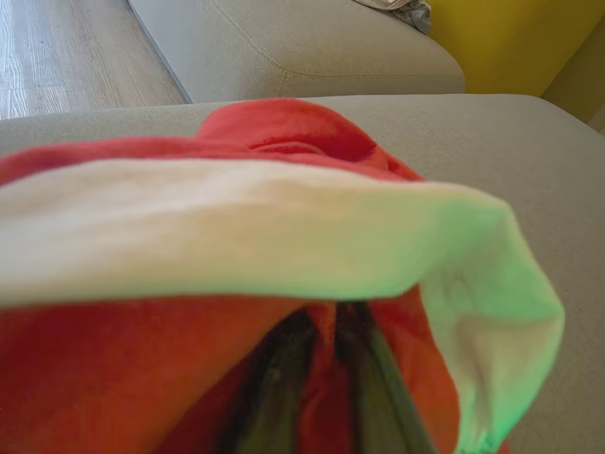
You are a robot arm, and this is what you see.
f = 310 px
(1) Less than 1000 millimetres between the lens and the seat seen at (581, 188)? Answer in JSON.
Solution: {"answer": true}
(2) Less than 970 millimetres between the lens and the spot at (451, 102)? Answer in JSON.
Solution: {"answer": true}
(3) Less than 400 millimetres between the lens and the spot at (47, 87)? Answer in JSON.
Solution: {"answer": false}
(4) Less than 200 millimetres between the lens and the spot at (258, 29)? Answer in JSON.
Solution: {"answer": false}
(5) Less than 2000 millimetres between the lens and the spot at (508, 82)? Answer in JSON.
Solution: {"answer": true}
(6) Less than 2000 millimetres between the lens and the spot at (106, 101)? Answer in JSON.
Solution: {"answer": true}
